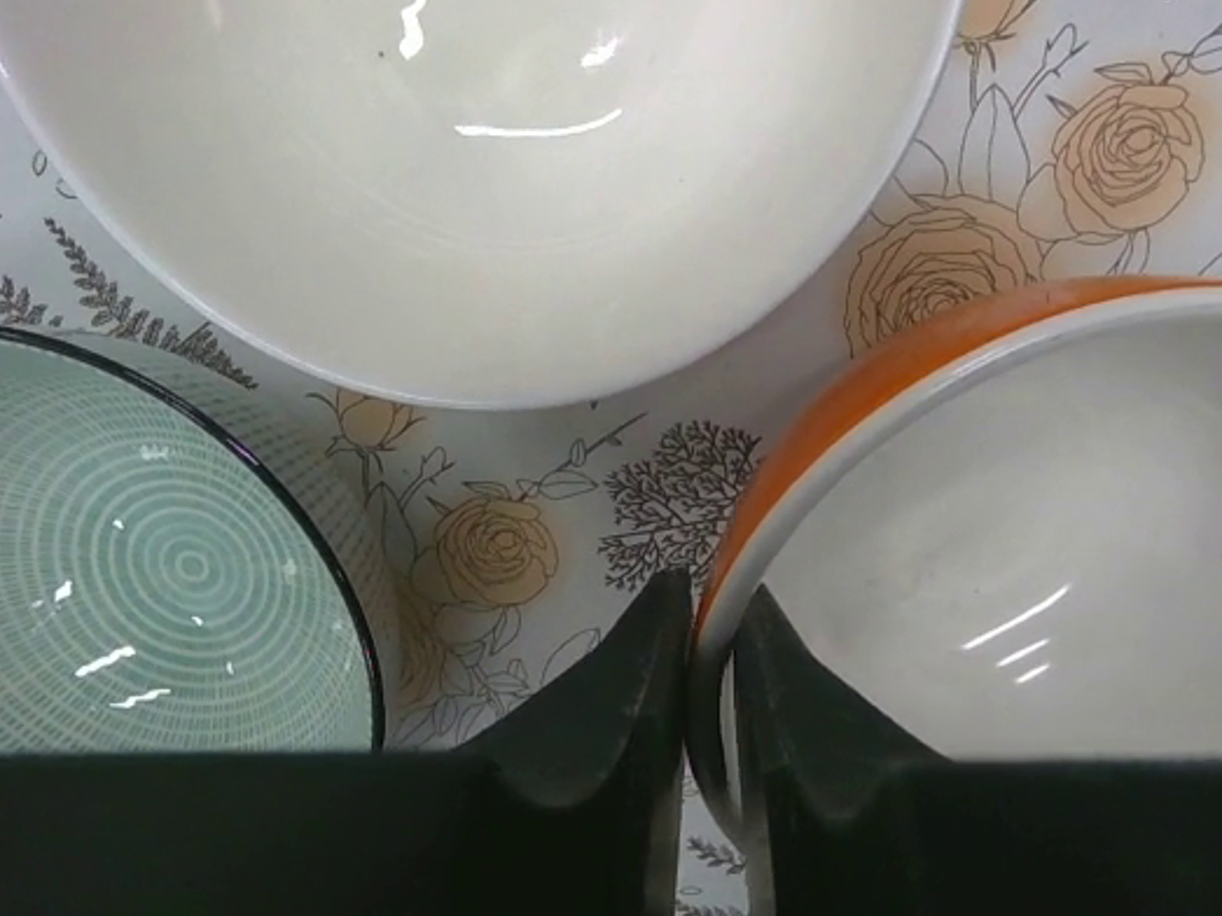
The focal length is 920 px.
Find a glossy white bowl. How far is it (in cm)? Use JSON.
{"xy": [480, 164], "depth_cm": 15.0}
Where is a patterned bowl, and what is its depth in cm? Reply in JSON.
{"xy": [188, 585], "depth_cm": 20.5}
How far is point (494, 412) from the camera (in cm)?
18.8
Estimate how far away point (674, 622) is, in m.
0.123
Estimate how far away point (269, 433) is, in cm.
15.4
